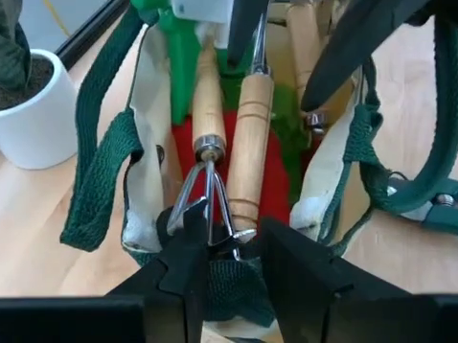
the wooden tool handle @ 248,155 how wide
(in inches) About 0.6 inches.
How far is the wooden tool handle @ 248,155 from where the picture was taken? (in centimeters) 12.8 centimeters or so.
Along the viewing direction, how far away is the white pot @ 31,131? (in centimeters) About 26.8 centimeters from the camera.
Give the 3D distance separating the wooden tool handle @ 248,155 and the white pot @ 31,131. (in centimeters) Around 22.0 centimeters, point to point.
